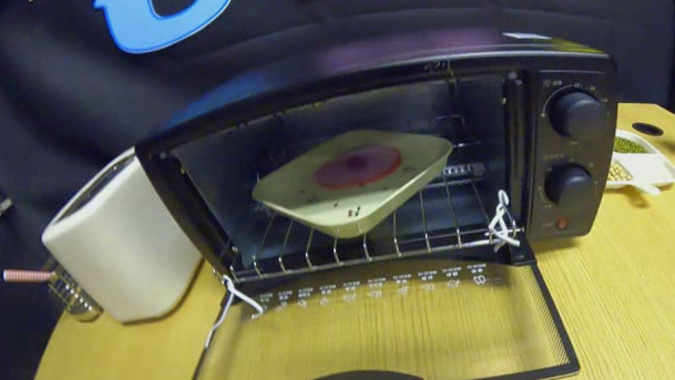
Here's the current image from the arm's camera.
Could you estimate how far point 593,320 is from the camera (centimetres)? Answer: It's about 19.9 cm away.
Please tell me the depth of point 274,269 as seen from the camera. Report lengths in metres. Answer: Roughly 0.305 m.
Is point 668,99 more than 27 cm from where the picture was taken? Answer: yes
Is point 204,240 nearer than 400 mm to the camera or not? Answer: yes
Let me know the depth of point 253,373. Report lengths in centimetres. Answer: 25.7 cm, roughly.
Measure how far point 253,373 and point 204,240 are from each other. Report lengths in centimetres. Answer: Somewhere around 13.3 cm.
